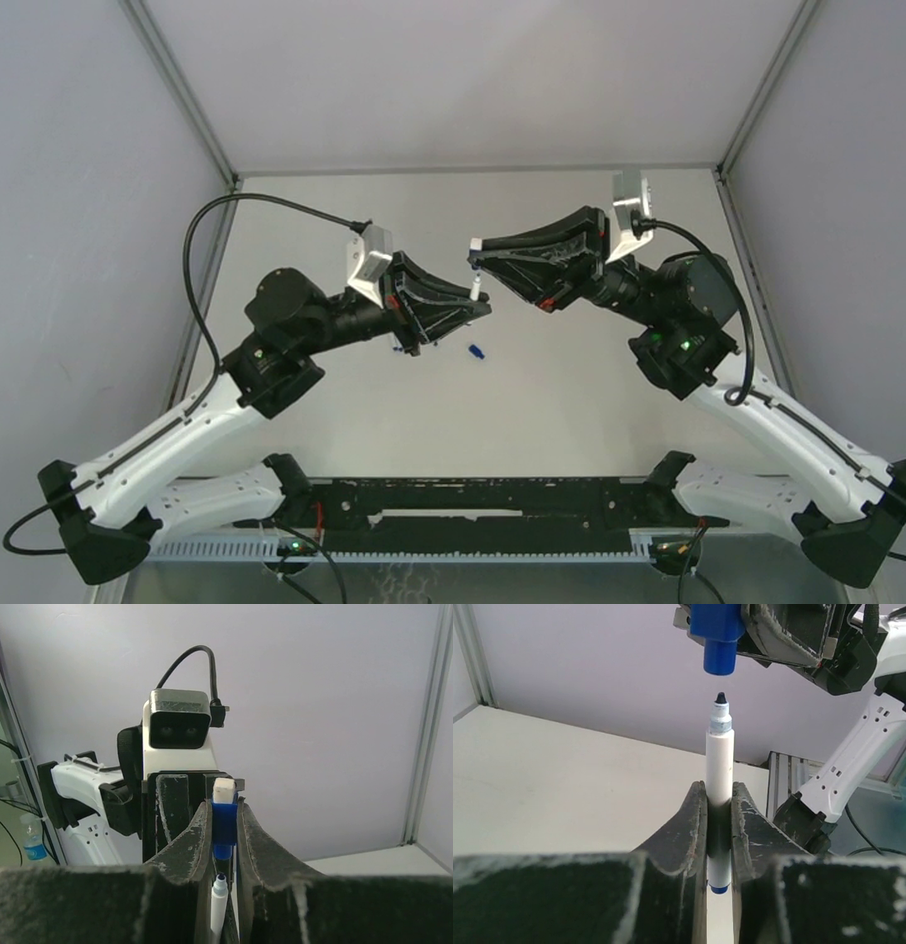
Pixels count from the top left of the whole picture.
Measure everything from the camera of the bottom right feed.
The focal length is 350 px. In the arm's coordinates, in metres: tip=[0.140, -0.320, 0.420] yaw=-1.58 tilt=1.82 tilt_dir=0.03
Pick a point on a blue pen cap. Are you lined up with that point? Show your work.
Blue pen cap: pixel (718, 606)
Spot straight below the gripper: (721, 789)
Gap right in the picture: about -0.012 m
Gap up in the picture: about -0.023 m (measured parallel to the ground, though from here the point appears above the landing spot)
Picture right, in the arm's axes = (cos(yaw), sin(yaw)) = (cos(-1.58), sin(-1.58)) = (-0.009, -1.000)
Picture up, in the arm's axes = (-sin(yaw), cos(yaw)) = (1.000, -0.009)
Move = gap right * picture right + gap up * picture up = -0.012 * (-0.009, -1.000) + (-0.023) * (1.000, -0.009) = (-0.023, 0.012) m
Goal = tip + move = (0.140, -0.320) + (-0.023, 0.012) = (0.117, -0.308) m
Length of the move = sqrt((-0.023)^2 + 0.012^2) = 0.026 m
Lined up (within 0.02 m)? 0.026 >= 0.02, so no
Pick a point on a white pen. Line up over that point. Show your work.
White pen: pixel (720, 754)
Spot straight below the gripper: (721, 789)
Gap right in the picture: about -0.005 m
Gap up in the picture: about -0.019 m (measured parallel to the ground, though from here the point appears above the landing spot)
Picture right, in the arm's axes = (cos(yaw), sin(yaw)) = (cos(-1.58), sin(-1.58)) = (-0.009, -1.000)
Picture up, in the arm's axes = (-sin(yaw), cos(yaw)) = (1.000, -0.009)
Move = gap right * picture right + gap up * picture up = -0.005 * (-0.009, -1.000) + (-0.019) * (1.000, -0.009) = (-0.019, 0.005) m
Goal = tip + move = (0.140, -0.320) + (-0.019, 0.005) = (0.121, -0.315) m
Length of the move = sqrt((-0.019)^2 + 0.005^2) = 0.01965 m
Lined up already (within 0.02 m)? 0.01965 < 0.02, so yes
